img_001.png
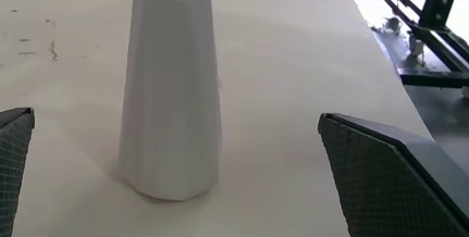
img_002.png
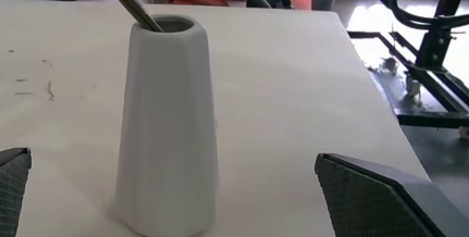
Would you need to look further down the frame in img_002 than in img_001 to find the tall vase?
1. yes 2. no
1
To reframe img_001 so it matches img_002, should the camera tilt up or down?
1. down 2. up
2
